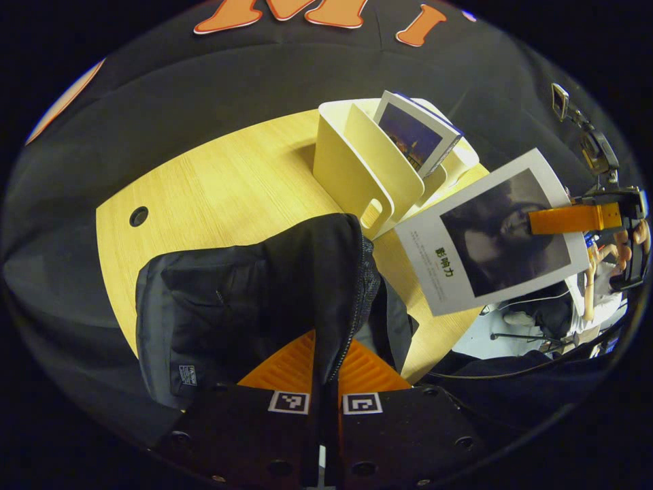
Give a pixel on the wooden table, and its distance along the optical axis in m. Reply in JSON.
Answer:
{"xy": [216, 184], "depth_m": 0.421}

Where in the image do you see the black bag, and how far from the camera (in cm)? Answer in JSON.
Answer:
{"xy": [243, 306], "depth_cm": 28.2}

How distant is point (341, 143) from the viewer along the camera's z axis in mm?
309

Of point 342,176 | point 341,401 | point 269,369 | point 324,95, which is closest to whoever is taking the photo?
point 341,401

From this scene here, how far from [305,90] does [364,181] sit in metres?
0.419

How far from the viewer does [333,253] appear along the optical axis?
13.4 centimetres

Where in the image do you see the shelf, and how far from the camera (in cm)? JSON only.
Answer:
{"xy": [359, 163], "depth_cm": 30.5}

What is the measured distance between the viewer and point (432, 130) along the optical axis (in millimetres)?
279

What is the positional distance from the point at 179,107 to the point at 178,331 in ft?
1.591

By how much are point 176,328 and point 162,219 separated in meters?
0.269

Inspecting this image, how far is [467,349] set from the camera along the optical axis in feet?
4.467

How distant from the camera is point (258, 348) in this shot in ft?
0.833

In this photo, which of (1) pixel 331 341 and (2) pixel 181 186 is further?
(2) pixel 181 186

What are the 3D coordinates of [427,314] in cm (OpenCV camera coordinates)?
(20.4, 15.7, 38.6)

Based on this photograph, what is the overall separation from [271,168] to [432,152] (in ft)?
1.120

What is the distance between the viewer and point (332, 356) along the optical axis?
9.4 centimetres

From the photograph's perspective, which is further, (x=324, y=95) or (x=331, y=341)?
(x=324, y=95)

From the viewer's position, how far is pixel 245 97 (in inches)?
14.95

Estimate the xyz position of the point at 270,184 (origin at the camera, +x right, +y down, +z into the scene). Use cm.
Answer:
(-12.0, -14.7, 44.1)

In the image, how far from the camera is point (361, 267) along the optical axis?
0.403 ft
